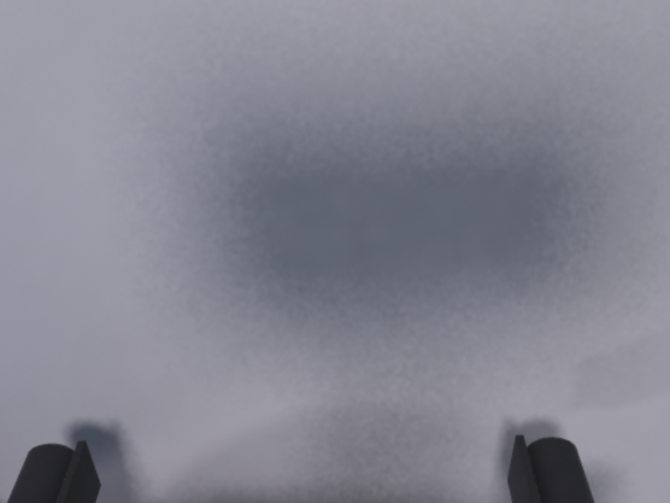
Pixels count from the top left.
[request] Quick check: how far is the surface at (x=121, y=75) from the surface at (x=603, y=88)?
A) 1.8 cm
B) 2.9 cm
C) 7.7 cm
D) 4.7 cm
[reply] C
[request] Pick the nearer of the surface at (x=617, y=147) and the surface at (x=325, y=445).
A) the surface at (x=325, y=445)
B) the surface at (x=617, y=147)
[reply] B
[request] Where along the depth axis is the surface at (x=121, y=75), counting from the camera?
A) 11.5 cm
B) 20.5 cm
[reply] A
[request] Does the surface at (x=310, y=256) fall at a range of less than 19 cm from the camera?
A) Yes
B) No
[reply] A
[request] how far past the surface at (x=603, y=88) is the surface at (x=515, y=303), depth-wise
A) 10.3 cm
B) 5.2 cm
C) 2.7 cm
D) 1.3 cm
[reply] C
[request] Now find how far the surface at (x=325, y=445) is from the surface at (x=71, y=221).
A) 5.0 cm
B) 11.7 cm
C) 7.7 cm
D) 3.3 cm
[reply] C
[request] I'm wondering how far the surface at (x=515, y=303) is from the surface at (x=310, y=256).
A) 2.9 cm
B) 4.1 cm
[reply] B
